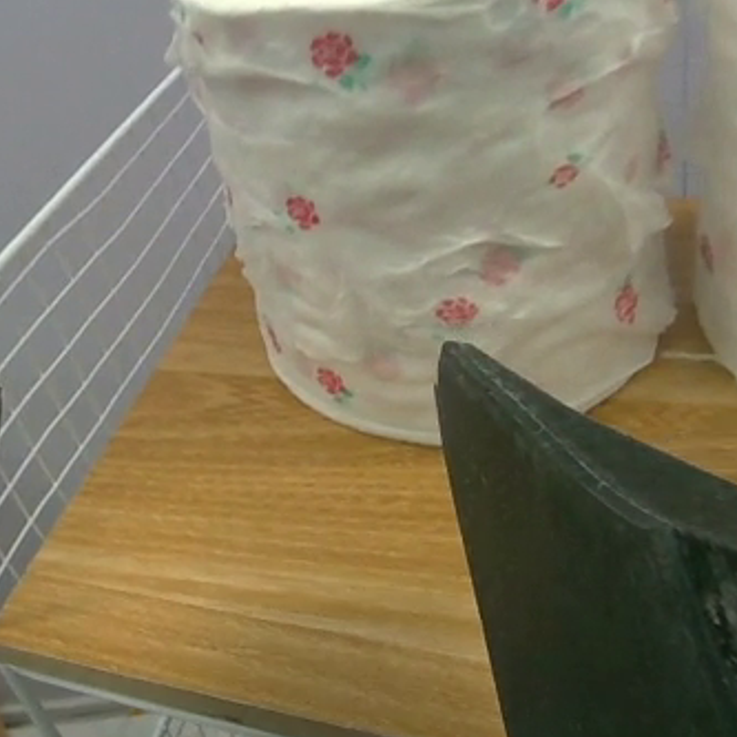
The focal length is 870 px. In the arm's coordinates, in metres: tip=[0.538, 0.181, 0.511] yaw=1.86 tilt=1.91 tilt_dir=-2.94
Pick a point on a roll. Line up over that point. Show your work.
Roll: at (417, 58)
Going straight down, the gripper lands at: (307, 625)
Offset right in the image ≈ 0.047 m
Offset up in the image ≈ 0.037 m
Image right, in the arm's axes = (cos(yaw), sin(yaw)) = (cos(1.86), sin(1.86)) = (-0.285, 0.958)
Image up, in the arm's axes = (-sin(yaw), cos(yaw)) = (-0.958, -0.285)
Move = offset right × image right + offset up × image up = 0.047 × (-0.285, 0.958) + 0.037 × (-0.958, -0.285) = (-0.049, 0.034) m
Target = tip + move = (0.538, 0.181) + (-0.049, 0.034) = (0.489, 0.215) m
Distance to move = √((-0.049)² + 0.034²) = 0.060 m
Lined up before moving (within 0.02 m)? 0.060 ≥ 0.02, so no
